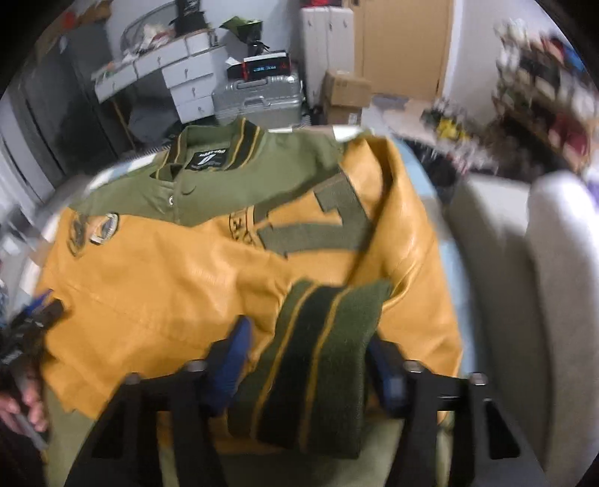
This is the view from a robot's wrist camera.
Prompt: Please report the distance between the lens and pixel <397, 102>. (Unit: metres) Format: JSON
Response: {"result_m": 1.283}

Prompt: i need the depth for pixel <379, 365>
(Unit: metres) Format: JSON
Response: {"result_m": 0.079}

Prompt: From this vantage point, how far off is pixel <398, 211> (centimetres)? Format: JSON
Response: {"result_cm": 13.6}

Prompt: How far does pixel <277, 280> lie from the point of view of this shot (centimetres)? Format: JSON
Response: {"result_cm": 14.9}

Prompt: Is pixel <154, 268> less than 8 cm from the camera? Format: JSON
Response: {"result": false}

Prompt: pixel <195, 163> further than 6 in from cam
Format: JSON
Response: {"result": true}

